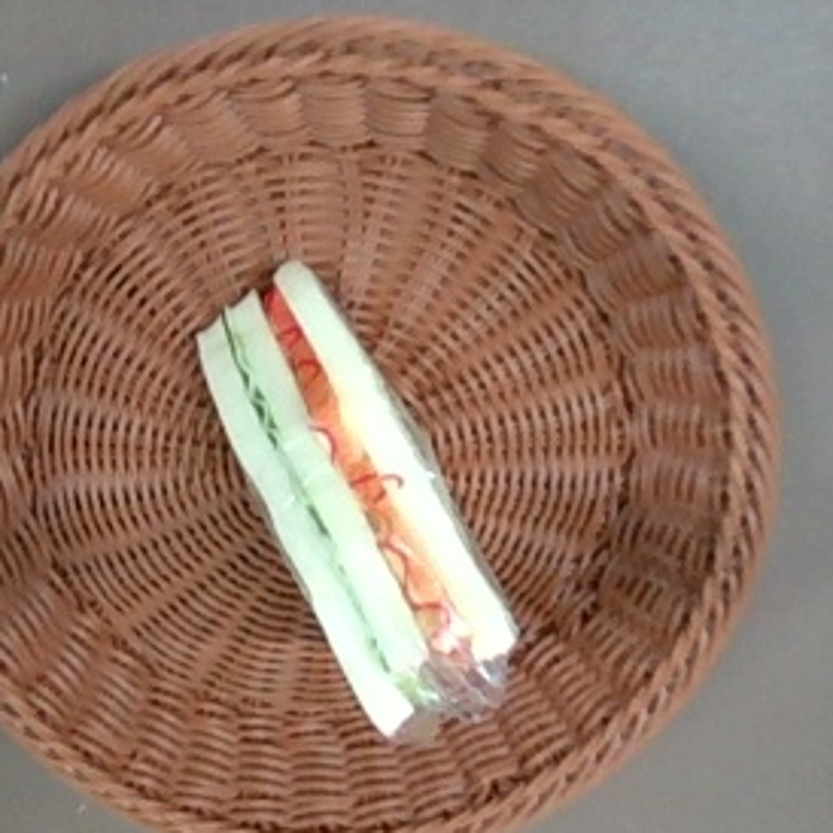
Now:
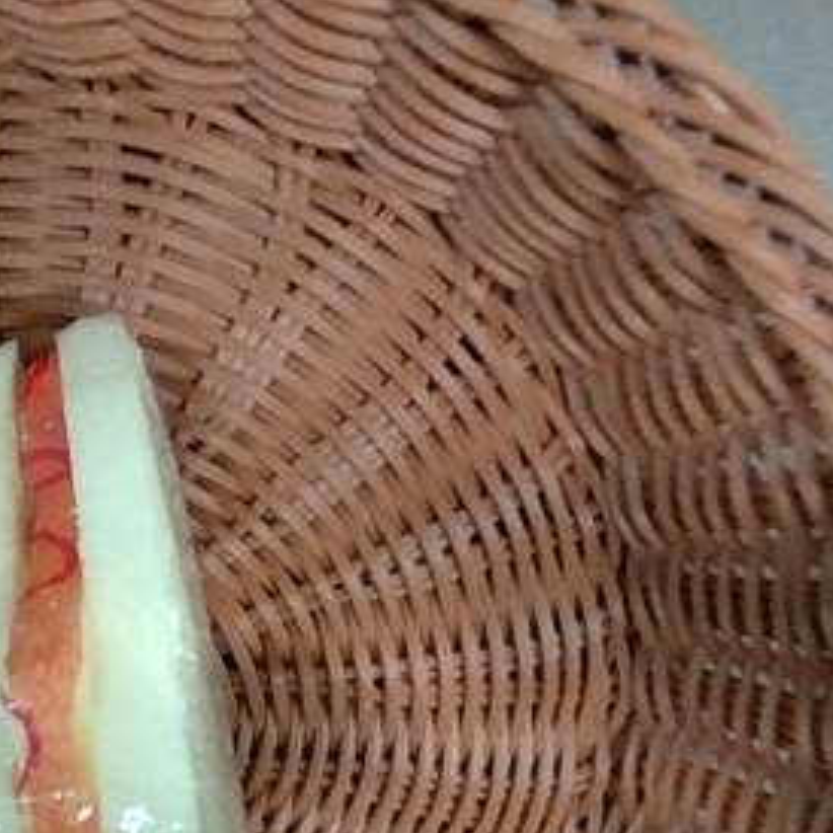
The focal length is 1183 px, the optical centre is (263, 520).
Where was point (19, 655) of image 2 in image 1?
[311, 408]
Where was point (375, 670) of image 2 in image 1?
[479, 382]
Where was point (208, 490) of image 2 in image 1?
[364, 325]
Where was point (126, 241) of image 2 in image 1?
[282, 223]
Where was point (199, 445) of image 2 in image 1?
[352, 305]
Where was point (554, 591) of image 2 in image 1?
[553, 308]
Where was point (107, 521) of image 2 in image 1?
[325, 345]
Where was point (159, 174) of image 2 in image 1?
[286, 186]
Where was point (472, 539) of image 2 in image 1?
[501, 298]
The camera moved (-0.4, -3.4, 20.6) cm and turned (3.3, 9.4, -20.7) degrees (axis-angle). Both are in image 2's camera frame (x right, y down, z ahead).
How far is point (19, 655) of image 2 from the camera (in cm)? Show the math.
Same point in image 1: (311, 408)
Lens distortion: small
Corrected for the turn = (311, 408) rotated by (-3.3, -9.4, 20.7) degrees = (145, 464)
Shift in y = 464 - 655 = -191 px
Pixels from centre = 464 - 520 = -56 px
Depth = (focal length × move down - pixels from centre × move ahead) / shift = (1183 × (-3.4) - (-56) × 20.6) / (-191) = (-4022.2 - (-1153.6)) / (-191) = -2868.6 / (-191) = 15.0 cm
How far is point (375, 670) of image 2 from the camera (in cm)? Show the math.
Same point in image 1: (479, 382)
Lens distortion: small
Corrected for the turn = (479, 382) rotated by (-3.3, -9.4, 20.7) degrees = (308, 500)
Shift in y = 500 - 670 = -170 px
Pixels from centre = 500 - 520 = -20 px
Depth = (focal length × move down - pixels from centre × move ahead) / shift = (1183 × (-3.4) - (-20) × 20.6) / (-170) = (-4022.2 - (-412)) / (-170) = -3610.2 / (-170) = 21.2 cm
